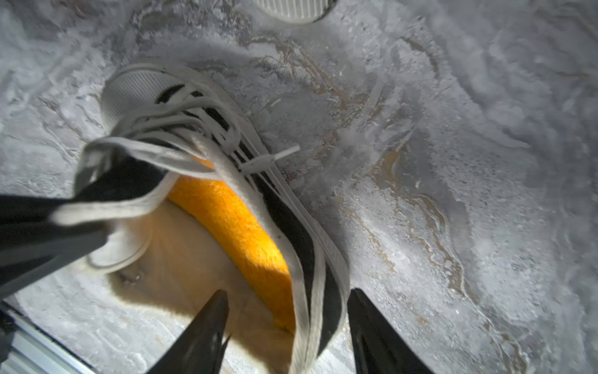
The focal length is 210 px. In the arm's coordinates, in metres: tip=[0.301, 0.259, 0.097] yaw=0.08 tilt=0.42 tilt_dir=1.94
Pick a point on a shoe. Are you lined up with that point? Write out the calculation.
Shoe: at (179, 123)
Where the gripper would land: (294, 286)
Error right in the image ≈ -0.066 m
Error up in the image ≈ 0.080 m
Image right, in the arm's axes = (cos(yaw), sin(yaw)) = (cos(0.08), sin(0.08)) = (0.997, 0.080)
Image up, in the arm's axes = (-sin(yaw), cos(yaw)) = (-0.080, 0.997)
Move = error right * image right + error up * image up = -0.066 * (0.997, 0.080) + 0.080 * (-0.080, 0.997) = (-0.072, 0.074) m
New position = tip + move = (0.301, 0.259) + (-0.072, 0.074) = (0.229, 0.333) m
Length of the move = sqrt((-0.072)^2 + 0.074^2) = 0.103 m
Lined up (within 0.02 m)? 0.103 >= 0.02, so no
